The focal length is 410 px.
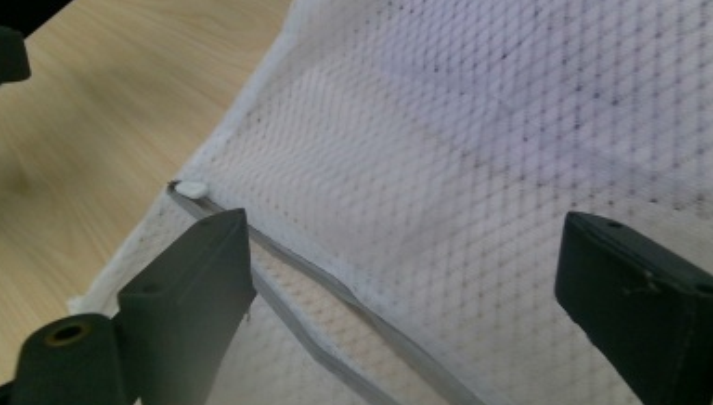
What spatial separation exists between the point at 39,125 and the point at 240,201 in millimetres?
208

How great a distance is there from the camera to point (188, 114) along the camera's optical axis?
26.6 cm

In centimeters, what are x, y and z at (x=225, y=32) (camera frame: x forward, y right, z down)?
(29.5, -9.4, -12.3)

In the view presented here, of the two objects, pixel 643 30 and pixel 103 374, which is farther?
pixel 643 30

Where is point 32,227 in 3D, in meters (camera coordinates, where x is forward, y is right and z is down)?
(0.256, -0.202, 0.016)

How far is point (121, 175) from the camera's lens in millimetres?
256

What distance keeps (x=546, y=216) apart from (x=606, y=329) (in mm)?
84

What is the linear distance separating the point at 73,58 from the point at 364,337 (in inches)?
13.51

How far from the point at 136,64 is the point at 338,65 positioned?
0.596ft

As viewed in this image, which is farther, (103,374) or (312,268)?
(312,268)

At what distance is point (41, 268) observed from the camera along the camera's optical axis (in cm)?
23.7

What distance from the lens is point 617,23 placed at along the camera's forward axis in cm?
15.6

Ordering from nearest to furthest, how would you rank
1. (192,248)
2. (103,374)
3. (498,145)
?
(103,374)
(192,248)
(498,145)

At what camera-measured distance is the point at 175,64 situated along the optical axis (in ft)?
0.969

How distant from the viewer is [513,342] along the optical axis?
0.142m

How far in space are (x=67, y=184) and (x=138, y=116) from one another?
6.3 cm

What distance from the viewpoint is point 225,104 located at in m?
0.260

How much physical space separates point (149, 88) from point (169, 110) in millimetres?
35

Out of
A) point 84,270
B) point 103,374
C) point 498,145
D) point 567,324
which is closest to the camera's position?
point 103,374

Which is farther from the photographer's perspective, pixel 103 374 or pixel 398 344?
pixel 398 344

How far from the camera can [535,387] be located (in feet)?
0.444

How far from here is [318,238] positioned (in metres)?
0.188

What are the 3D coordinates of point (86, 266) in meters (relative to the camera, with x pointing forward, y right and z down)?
(0.230, -0.152, 0.036)
